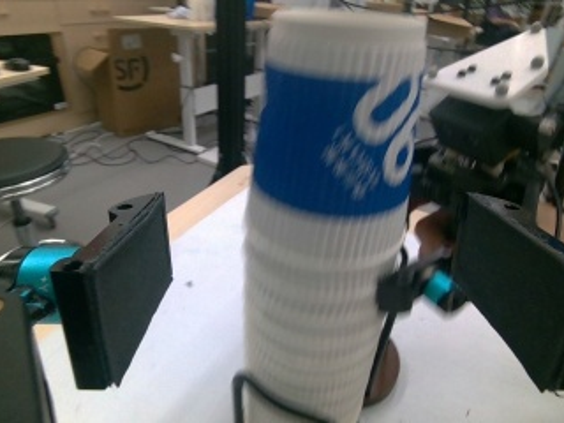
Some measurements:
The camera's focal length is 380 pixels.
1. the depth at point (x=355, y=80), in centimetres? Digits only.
12.7
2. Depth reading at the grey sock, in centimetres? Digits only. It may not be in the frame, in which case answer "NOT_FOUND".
NOT_FOUND
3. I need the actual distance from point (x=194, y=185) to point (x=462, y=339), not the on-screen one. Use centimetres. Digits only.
175.6
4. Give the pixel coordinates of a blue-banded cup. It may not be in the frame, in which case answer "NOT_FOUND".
(x=337, y=133)
